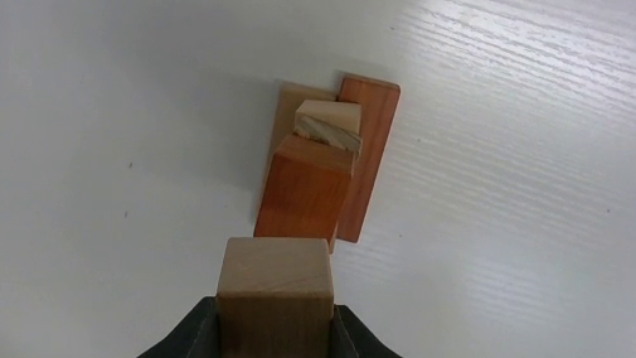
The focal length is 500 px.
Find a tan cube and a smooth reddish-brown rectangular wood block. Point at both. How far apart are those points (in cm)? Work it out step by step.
Tan cube: at (275, 288), depth ≈ 12.7 cm
Smooth reddish-brown rectangular wood block: at (307, 180), depth ≈ 18.5 cm
Offset across the image ≈ 3.6 cm
Depth offset = 18.5 - 12.7 = 5.8 cm
Total distance = √(offset across the image² + depth offset²) = √(3.6² + 5.8²) = 6.8 cm
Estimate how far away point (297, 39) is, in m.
0.26
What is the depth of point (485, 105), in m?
0.26
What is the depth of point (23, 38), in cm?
28.5
